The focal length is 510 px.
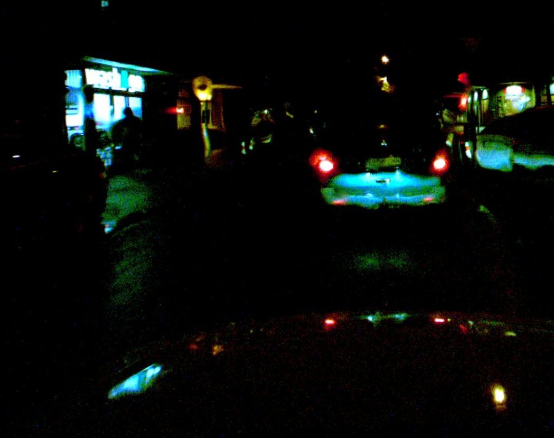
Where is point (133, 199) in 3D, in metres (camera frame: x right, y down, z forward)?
(-2.67, -0.41, 10.79)

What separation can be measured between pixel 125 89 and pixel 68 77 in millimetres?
2797

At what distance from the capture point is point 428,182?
678cm

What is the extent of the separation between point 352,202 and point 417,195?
0.89 m

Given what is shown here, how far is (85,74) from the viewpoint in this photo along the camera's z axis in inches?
545

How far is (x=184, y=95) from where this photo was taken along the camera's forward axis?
67.9ft

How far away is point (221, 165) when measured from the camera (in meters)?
17.9

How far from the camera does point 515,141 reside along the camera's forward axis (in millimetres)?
8508

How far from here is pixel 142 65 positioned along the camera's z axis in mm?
15007

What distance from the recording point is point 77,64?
540 inches

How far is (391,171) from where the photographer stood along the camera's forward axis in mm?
6863

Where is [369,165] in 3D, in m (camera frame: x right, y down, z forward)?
(1.27, -0.68, 6.92)

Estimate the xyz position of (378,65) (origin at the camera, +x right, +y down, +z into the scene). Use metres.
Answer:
(1.35, -2.00, 6.58)

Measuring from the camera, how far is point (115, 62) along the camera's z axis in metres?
13.8
